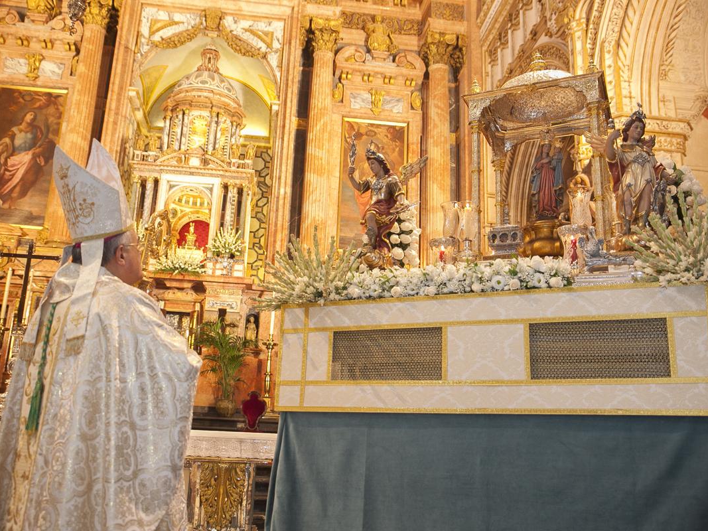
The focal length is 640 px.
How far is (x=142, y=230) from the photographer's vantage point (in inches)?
476

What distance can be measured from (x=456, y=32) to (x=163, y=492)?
12761mm

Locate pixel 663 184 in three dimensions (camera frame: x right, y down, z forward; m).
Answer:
(2.19, -0.58, 4.52)

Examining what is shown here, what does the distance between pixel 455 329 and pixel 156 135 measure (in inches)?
555

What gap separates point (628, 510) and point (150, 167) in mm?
11648

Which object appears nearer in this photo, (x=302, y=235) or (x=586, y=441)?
(x=586, y=441)

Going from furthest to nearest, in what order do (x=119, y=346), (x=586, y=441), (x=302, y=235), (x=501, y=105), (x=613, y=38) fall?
(x=302, y=235) > (x=613, y=38) > (x=501, y=105) > (x=586, y=441) > (x=119, y=346)

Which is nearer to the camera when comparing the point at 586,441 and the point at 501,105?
the point at 586,441

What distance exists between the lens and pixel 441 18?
533 inches

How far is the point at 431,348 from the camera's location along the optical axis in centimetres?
380

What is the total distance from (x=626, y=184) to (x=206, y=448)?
3.50 meters

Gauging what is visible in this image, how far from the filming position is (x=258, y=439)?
174 inches

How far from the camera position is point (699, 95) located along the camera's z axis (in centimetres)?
855

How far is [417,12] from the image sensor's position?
14038mm

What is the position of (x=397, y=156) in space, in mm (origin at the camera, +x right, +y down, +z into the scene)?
(887, -2196, 12895)

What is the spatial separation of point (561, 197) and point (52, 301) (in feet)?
14.9

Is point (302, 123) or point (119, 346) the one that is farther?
point (302, 123)

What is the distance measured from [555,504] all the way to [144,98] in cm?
1512

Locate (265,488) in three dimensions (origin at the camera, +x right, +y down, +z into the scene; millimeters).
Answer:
(-821, 2055, 5875)

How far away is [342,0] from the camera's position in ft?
45.5

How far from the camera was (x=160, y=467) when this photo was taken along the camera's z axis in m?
2.64

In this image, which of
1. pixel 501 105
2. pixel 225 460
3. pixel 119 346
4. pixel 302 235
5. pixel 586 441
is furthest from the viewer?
pixel 302 235

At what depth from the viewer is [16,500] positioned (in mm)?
2708
